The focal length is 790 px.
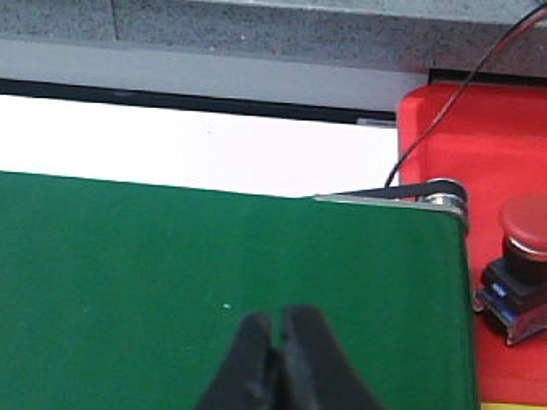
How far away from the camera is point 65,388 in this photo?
322 mm

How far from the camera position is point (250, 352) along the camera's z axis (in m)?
0.100

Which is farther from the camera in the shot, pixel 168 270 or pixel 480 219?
pixel 480 219

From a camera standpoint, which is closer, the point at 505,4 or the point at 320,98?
the point at 505,4

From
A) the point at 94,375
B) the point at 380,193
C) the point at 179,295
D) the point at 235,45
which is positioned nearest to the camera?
the point at 94,375

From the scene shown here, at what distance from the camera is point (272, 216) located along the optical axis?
39.7 cm

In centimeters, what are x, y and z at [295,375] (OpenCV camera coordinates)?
(0.3, 2.0, 9.5)

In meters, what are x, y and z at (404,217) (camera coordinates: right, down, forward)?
(0.065, 0.006, 0.396)

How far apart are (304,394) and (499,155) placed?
1.582ft

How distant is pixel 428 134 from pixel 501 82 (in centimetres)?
6.9

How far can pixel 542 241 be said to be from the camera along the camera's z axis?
0.377 m

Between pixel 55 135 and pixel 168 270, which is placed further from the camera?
pixel 55 135

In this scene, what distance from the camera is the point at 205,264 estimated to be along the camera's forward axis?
373 mm

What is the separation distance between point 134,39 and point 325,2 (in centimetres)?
13.5

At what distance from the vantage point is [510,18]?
0.502 metres

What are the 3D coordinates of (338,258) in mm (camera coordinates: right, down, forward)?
(31, 25, 376)

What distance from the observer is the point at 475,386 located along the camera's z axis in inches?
12.97

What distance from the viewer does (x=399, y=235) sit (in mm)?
387

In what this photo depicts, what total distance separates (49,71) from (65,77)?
0.49 inches

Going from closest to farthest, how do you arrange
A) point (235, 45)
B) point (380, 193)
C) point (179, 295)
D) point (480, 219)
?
point (179, 295)
point (380, 193)
point (480, 219)
point (235, 45)

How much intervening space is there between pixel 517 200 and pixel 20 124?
1.168 ft

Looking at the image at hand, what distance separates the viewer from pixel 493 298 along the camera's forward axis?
417 mm

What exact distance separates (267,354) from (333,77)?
471mm
